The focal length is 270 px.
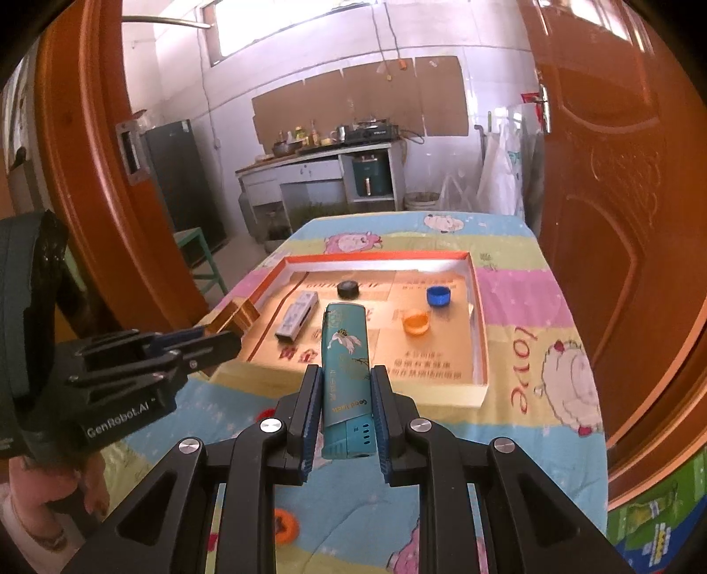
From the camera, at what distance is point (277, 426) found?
0.075m

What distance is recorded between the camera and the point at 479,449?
0.219 ft

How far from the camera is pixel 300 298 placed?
360mm

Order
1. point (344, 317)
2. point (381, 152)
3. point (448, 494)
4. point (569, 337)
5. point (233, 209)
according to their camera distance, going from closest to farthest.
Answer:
point (448, 494) < point (344, 317) < point (569, 337) < point (381, 152) < point (233, 209)

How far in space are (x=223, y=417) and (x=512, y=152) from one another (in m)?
1.507

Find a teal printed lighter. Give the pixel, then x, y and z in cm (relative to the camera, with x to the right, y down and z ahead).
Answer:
[344, 374], at (-0.2, 3.1, 11.6)

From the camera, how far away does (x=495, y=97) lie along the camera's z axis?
1.330m

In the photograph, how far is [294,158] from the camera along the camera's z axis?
5.249ft

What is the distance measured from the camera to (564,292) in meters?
0.682

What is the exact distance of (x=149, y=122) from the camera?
75.89 inches

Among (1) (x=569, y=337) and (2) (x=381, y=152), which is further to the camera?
(2) (x=381, y=152)

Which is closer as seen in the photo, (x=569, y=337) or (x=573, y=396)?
(x=573, y=396)

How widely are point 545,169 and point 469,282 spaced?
82.4 centimetres

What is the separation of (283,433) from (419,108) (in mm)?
2161

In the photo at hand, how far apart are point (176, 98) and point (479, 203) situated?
3.221 meters

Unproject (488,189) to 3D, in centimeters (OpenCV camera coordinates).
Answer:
(73.8, -59.8, 122.1)

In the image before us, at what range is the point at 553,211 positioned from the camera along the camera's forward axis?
0.723 metres

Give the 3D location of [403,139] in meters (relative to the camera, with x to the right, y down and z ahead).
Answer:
(0.389, -1.161, 1.670)
